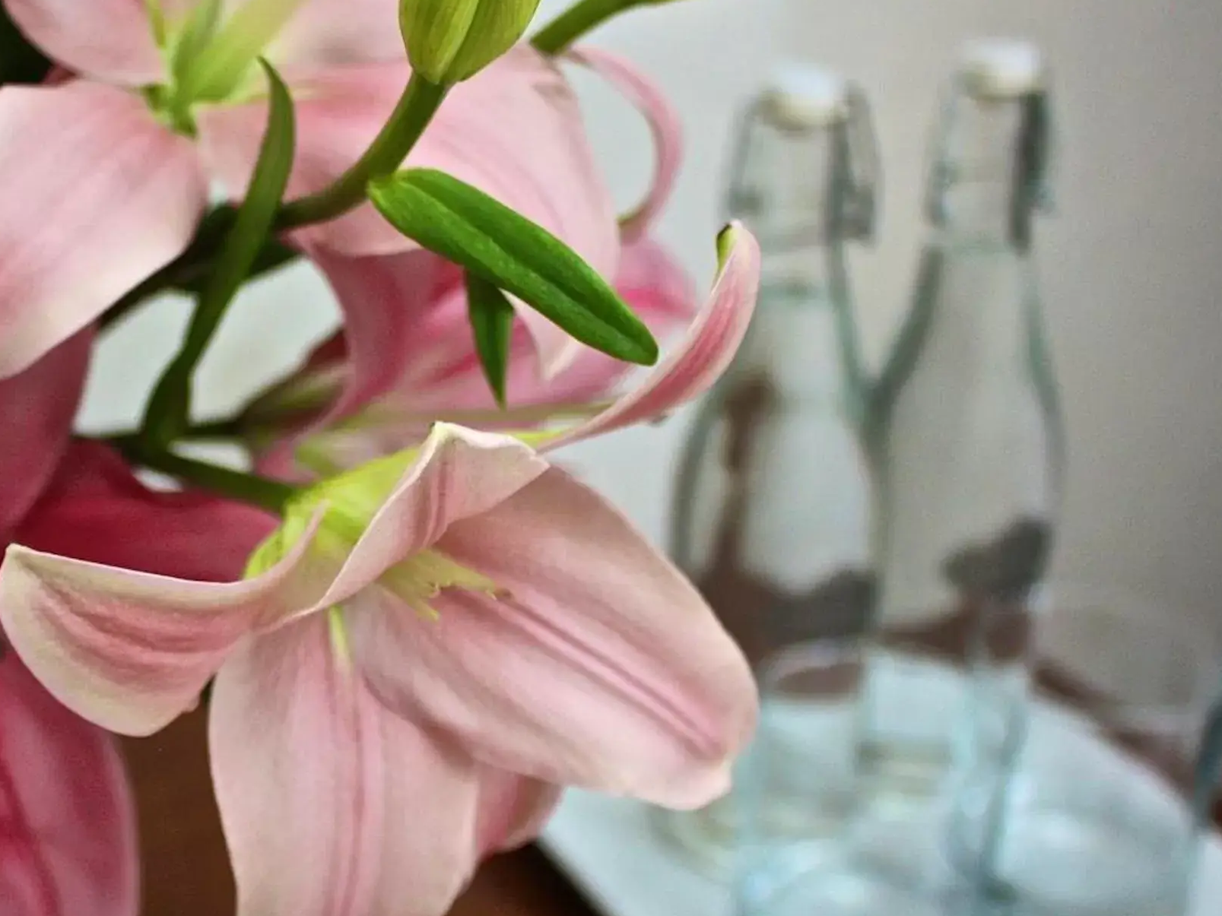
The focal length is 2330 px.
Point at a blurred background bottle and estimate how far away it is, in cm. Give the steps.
Pixel: (784, 407)
Edges: (718, 867), (820, 71)
Size in the image = sqrt((820 - 718)^2 + (867 - 71)^2) = 803 px
True size: about 29.9 cm
Depth = focal length * true size / size in the image = 2330 * 29.9 / 803 = 86.8 cm
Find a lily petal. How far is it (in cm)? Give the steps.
Pixel: (566, 654)
Edges: (367, 594), (750, 725)
Size in the image = sqrt((750 - 367)^2 + (725 - 594)^2) = 405 px
True size: about 8.0 cm
Depth = focal length * true size / size in the image = 2330 * 8.0 / 405 = 46.0 cm
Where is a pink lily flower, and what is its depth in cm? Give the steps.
Pixel: (415, 671)
Edges: (92, 719), (672, 570)
Size in the image = sqrt((672 - 92)^2 + (719 - 570)^2) = 599 px
True size: about 11.7 cm
Depth = focal length * true size / size in the image = 2330 * 11.7 / 599 = 45.5 cm
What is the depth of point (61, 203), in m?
0.410
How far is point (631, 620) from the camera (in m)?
0.455
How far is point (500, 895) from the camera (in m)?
0.799
